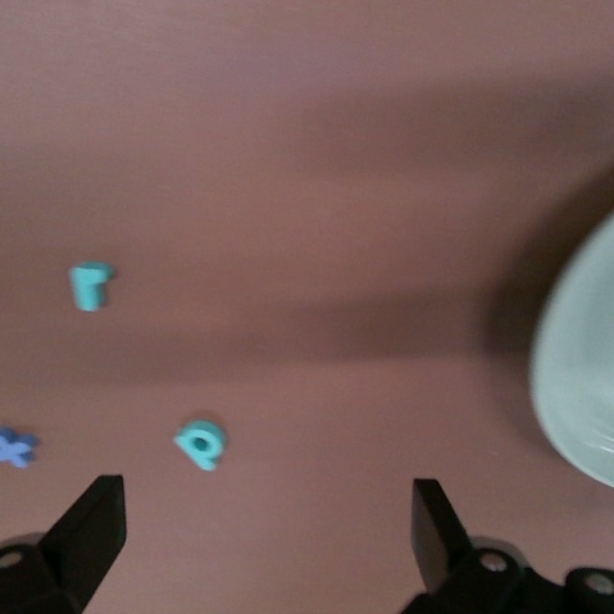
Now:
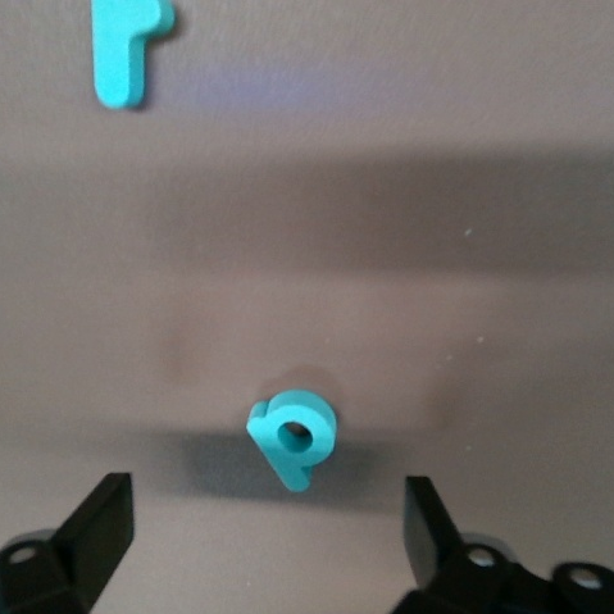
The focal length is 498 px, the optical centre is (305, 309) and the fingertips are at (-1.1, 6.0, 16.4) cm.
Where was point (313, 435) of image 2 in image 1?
[210, 443]
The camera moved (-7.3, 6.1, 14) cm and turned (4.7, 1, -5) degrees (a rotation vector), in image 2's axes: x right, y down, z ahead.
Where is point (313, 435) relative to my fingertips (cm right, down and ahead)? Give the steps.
In image 1: (210, 443)
Lens distortion: small
Without the rotation = (210, 443) rotated by (-4.7, -1, 5) degrees = (185, 479)
Disparity in x = 185 - 313 = -128 px
Pixels from centre = 185 - 305 = -120 px
Depth = (focal length * move right - pixels from centre * move ahead) / disparity = (498 * (-7.3) - (-120) * 14) / (-128) = (-3635.4 - (-1680)) / (-128) = -1955.4 / (-128) = 15.3 cm
Right of the camera = (x - centre x) * depth / focal length = (313 - 305) * 15.3 / 498 = 0.2 cm
Down from the camera = (y - centre y) * depth / focal length = (435 - 309) * 15.3 / 498 = 3.9 cm
From the fingertips = (right, down, depth) - fingertips = (0.2, 3.9, 15.3) - (-1.1, 6.0, 16.4) = (1.3, -2.1, -1.1) cm
Between the fingers? no
